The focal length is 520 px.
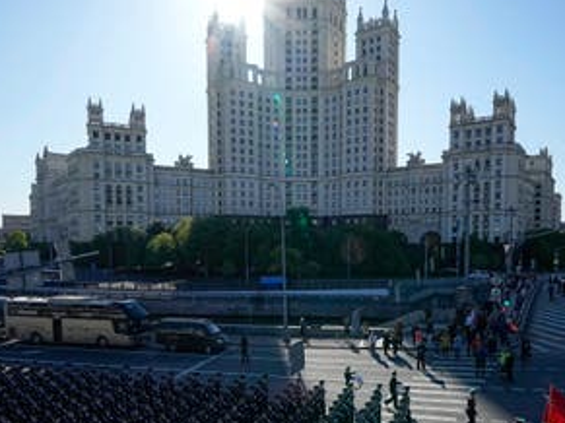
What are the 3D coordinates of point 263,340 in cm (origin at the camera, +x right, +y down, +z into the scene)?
(-108, 801, 3108)

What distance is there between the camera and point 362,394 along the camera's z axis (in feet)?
64.6

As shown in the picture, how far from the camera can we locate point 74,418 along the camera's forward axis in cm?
1466

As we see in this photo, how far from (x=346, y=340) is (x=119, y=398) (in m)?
16.5

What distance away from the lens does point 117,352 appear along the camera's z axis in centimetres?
2953

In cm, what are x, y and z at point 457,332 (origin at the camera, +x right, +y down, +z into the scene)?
(1037, 730, 2922)

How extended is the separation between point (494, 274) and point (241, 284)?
3729 centimetres

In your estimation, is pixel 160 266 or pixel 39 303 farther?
pixel 160 266

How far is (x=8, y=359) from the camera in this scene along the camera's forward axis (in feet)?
92.2

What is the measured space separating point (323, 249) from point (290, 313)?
21.5 meters

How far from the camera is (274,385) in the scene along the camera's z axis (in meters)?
21.4

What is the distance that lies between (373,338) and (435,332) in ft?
16.1

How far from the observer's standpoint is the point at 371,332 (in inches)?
1150

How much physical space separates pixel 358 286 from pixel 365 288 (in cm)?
160

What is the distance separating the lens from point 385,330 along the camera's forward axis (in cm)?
3045

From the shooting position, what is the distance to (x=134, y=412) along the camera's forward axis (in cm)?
1526

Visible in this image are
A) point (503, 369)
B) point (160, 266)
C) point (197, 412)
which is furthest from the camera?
point (160, 266)

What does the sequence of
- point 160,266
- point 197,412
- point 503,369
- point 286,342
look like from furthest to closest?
point 160,266, point 286,342, point 503,369, point 197,412

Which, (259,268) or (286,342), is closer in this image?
(286,342)

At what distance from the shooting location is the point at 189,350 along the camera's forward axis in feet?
94.4

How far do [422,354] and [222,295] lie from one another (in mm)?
24322

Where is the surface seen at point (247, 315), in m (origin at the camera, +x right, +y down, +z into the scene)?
(-2.85, 9.21, 44.44)

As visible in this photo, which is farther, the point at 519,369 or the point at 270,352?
the point at 270,352
